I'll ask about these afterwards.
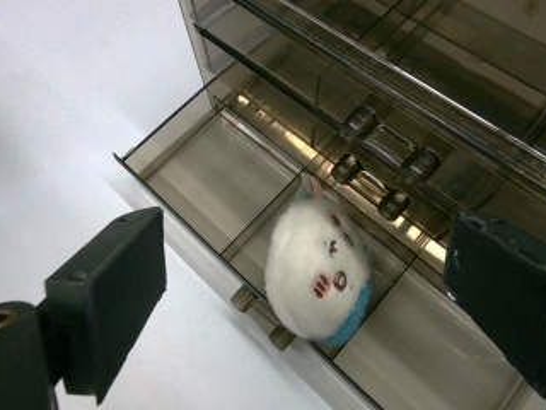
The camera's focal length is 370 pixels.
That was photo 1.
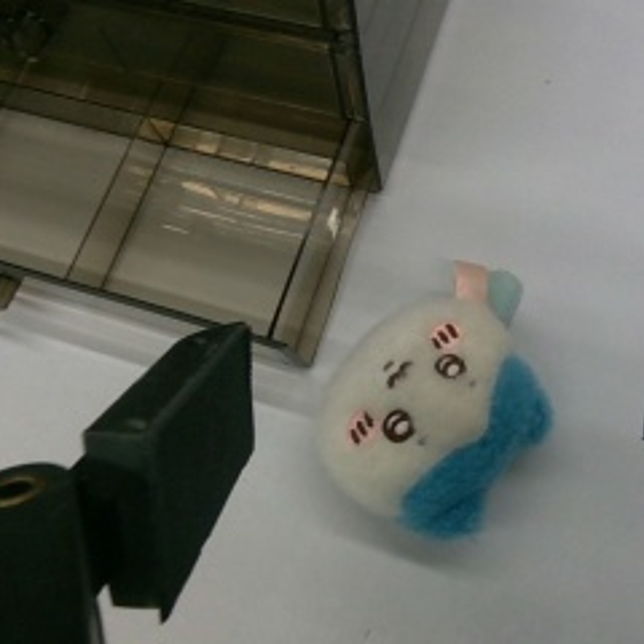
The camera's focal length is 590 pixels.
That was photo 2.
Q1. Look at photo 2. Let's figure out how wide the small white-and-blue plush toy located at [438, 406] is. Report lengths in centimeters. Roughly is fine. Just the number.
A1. 5

